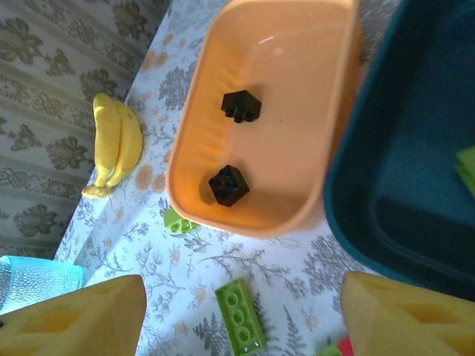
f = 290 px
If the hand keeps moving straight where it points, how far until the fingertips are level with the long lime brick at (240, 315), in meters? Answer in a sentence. The approach depth from the fingertips to the long lime brick at (240, 315) is about 0.121 m.
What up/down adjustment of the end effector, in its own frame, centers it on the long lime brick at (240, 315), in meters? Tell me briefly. It's 0.159 m down in the gripper's frame.
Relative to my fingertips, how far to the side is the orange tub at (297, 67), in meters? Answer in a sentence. Measured left/right from the fingertips, the orange tub at (297, 67) sits 0.063 m right.
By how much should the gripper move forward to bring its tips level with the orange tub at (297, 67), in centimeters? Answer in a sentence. Looking down the gripper's axis, the fingertips are behind the orange tub at (297, 67) by 26.4 cm.
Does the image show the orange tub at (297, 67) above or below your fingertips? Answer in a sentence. The orange tub at (297, 67) appears above the fingertips in the image.
